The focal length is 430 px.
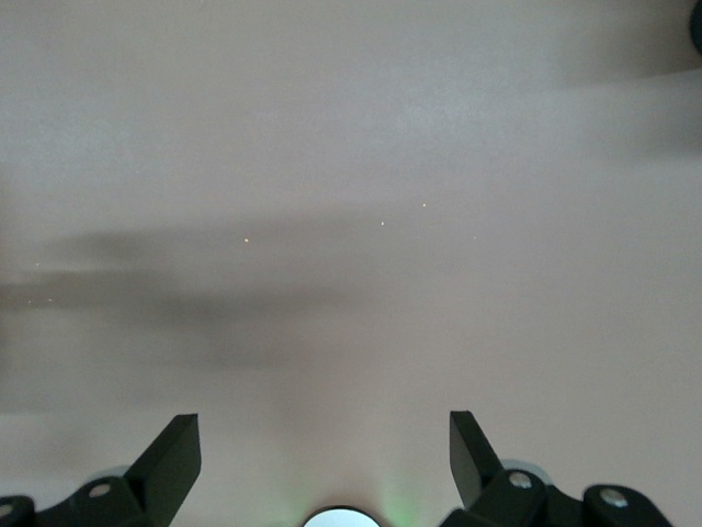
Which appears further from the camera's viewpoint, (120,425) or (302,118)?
(120,425)

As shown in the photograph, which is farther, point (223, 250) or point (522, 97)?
point (223, 250)

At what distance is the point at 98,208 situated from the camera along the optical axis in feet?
1.919

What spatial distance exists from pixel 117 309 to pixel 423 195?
0.471 metres

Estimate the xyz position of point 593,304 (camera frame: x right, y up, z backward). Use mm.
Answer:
(333, -55, -585)

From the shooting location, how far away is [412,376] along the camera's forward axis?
62.6 centimetres

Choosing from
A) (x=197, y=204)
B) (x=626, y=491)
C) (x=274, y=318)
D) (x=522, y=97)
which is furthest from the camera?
(x=274, y=318)

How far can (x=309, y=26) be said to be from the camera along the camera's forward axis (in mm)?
514

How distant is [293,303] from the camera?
0.607 meters

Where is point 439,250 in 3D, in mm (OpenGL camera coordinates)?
(116, 19, -577)

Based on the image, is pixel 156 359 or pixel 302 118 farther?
pixel 156 359

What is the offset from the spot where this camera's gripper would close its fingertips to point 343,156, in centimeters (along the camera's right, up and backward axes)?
(-0.2, 20.1, -38.8)

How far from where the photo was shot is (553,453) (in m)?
0.648

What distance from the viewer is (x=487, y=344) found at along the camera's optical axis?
608mm

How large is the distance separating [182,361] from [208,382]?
0.166 feet

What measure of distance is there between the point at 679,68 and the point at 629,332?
0.341 m

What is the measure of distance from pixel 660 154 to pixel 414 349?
1.338 ft

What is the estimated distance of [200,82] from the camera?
53.7 cm

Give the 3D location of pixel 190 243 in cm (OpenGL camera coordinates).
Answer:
(-22.8, 3.1, -59.2)

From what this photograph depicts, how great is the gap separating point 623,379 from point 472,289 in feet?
0.869

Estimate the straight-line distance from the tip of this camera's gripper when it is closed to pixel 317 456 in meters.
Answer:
0.563

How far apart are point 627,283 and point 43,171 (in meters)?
0.814

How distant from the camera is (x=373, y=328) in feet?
2.001

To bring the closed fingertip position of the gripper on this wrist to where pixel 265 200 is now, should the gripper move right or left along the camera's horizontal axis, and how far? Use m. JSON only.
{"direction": "left", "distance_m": 0.107}

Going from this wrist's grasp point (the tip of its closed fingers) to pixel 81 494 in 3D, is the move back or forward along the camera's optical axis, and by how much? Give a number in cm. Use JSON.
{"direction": "back", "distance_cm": 6.1}

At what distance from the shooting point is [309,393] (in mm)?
642

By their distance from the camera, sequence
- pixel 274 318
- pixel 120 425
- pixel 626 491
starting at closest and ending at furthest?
pixel 626 491 → pixel 274 318 → pixel 120 425
